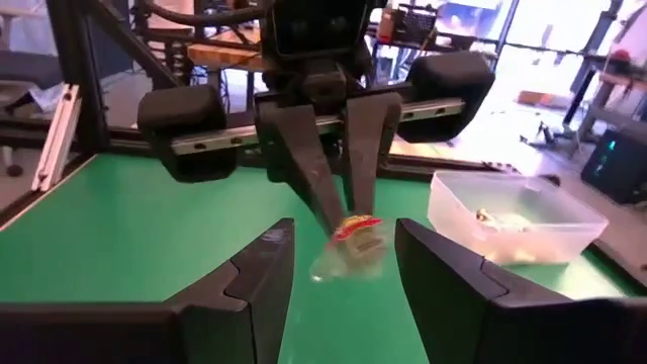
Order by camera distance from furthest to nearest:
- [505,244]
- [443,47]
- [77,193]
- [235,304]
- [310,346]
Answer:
[443,47] → [77,193] → [505,244] → [310,346] → [235,304]

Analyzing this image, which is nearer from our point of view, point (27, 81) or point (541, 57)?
point (27, 81)

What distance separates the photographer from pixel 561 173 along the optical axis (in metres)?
2.886

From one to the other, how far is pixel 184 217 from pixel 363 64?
30.8 centimetres

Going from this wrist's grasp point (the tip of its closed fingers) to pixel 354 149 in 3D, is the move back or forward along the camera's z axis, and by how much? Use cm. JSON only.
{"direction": "forward", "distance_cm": 5.2}

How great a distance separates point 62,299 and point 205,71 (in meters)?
1.447

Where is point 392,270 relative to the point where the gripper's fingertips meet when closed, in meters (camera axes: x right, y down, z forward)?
(0.068, 0.080, 0.258)

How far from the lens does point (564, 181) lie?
2742 mm

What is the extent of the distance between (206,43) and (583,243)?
1.605 metres

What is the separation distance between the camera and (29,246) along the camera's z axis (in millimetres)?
327

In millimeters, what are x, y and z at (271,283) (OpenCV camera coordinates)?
(-11, 22, 70)

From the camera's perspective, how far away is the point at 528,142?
345.0 cm

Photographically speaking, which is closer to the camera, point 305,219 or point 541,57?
point 305,219

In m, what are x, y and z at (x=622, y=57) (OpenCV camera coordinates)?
(2.811, -1.165, 3.063)

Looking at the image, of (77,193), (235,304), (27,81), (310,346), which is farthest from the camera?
(27,81)

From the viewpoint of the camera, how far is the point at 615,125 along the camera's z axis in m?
2.642

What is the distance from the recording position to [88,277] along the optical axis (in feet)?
0.991

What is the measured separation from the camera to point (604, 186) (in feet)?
8.548

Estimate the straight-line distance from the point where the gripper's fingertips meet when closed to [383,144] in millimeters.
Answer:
89

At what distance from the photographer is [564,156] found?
3245mm

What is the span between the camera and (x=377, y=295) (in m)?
0.331

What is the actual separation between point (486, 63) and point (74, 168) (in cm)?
52.9

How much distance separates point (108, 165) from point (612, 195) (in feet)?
10.818

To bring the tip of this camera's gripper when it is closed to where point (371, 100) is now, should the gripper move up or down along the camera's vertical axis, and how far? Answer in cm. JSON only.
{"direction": "up", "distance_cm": 5.9}

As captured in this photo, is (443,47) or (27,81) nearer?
(27,81)

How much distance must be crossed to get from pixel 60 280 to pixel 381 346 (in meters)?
0.293

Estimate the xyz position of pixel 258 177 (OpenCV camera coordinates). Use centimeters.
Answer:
(-9.9, -0.6, 51.0)
